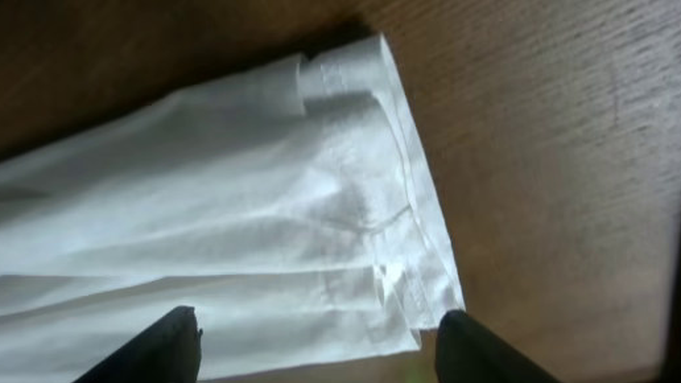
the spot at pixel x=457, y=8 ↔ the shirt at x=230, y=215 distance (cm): 10.2
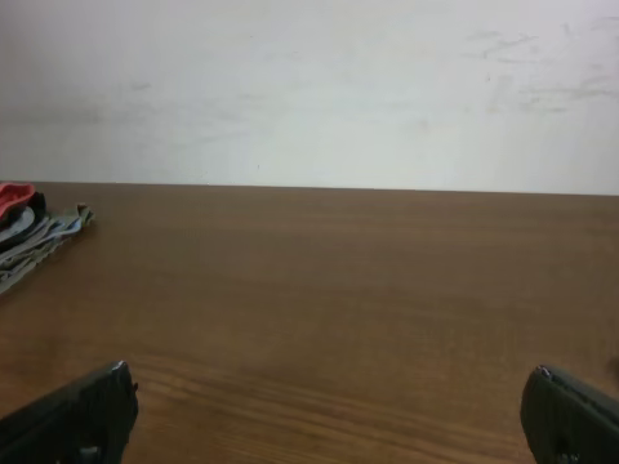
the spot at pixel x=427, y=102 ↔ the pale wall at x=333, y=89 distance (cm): 13.3
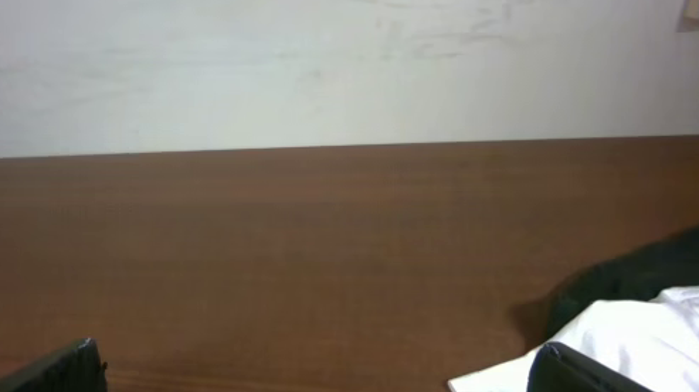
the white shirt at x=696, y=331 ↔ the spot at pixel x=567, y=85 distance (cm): 38.3
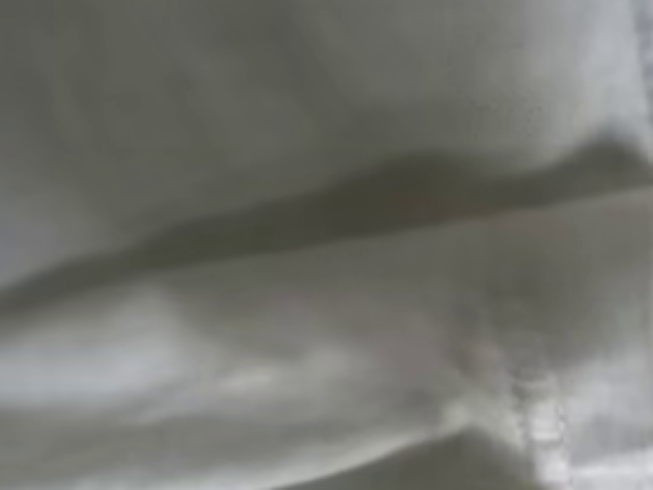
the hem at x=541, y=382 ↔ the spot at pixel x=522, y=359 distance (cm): 0.5
